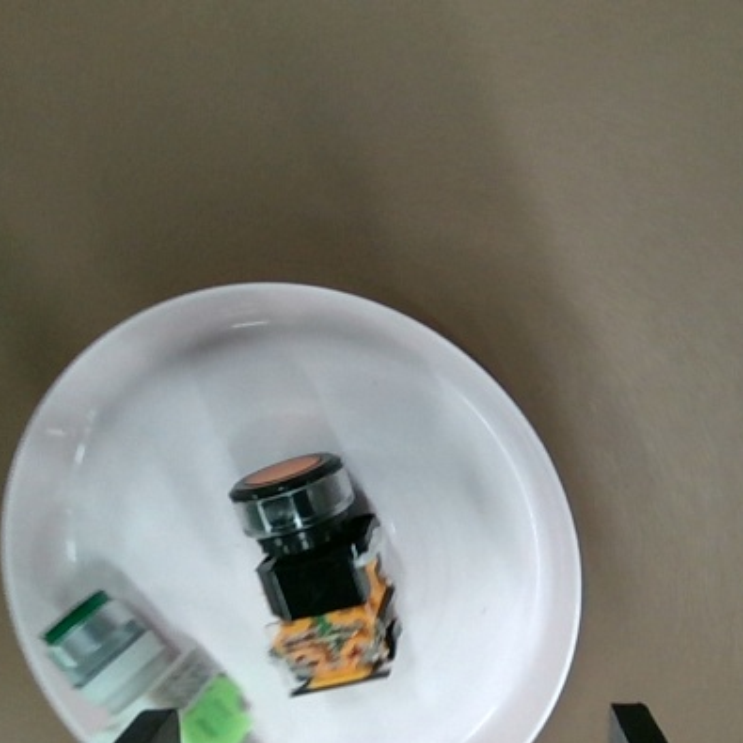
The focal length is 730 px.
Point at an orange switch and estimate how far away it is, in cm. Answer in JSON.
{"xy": [318, 567], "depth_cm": 20.9}
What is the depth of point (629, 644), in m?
0.237
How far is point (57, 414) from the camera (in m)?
0.223
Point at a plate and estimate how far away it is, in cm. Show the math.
Location: (458, 473)
Edges: (2, 567), (580, 567)
Apparent size = 580 − 2 = 578 px
Physical size ≈ 18.3 cm
Depth = focal length × physical size / apparent size = 730 × 18.3 / 578 = 23.1 cm
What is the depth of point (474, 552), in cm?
23.1
